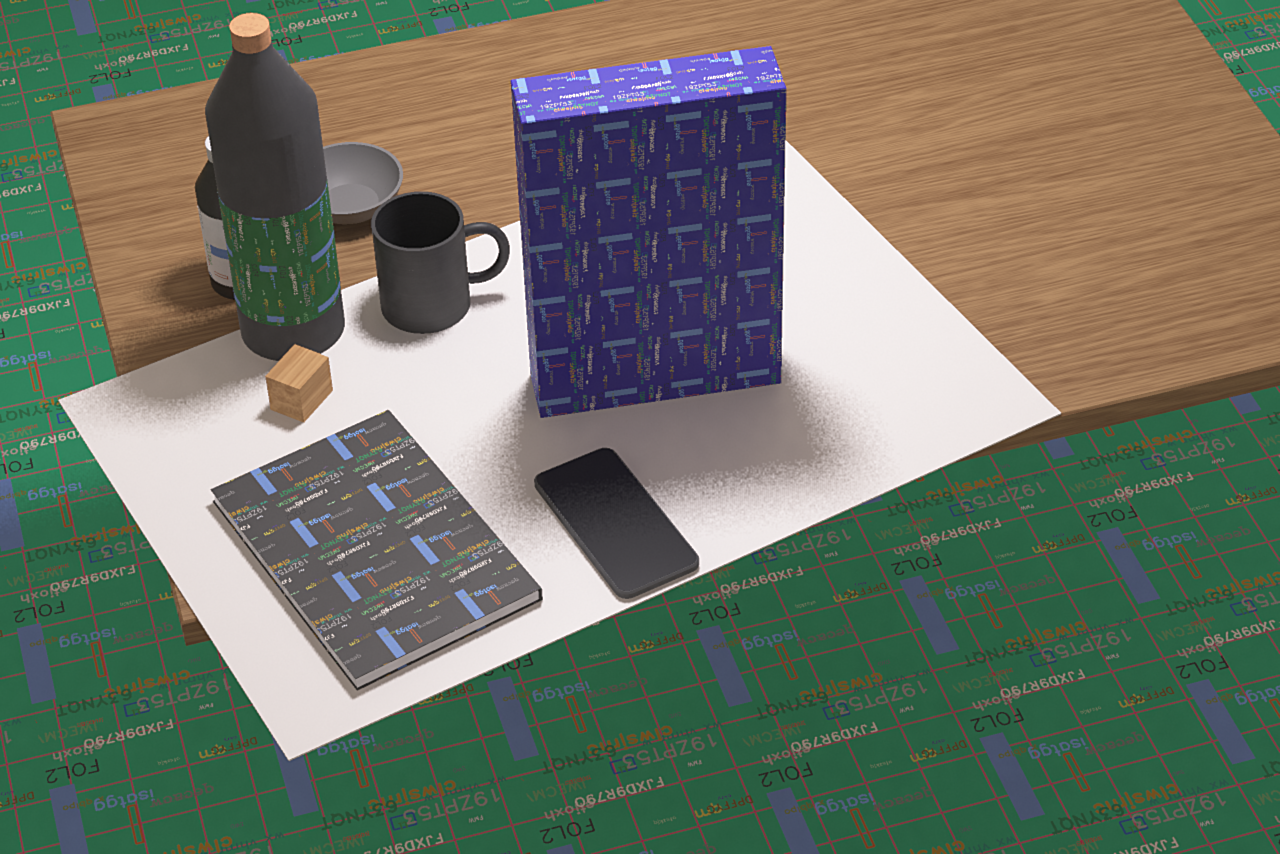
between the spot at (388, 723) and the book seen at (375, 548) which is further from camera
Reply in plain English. The spot at (388, 723) is the more distant one.
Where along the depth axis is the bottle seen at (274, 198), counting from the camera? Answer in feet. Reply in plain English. Estimated at 7.3 feet.
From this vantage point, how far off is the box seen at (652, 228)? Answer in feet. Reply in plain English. About 7.2 feet.
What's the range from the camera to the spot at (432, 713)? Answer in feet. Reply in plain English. The depth is 9.8 feet.
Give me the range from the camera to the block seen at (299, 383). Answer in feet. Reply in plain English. I'd estimate 7.5 feet.
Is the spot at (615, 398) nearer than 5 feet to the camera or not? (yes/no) no
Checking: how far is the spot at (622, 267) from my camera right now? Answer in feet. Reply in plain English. About 7.2 feet from the camera.
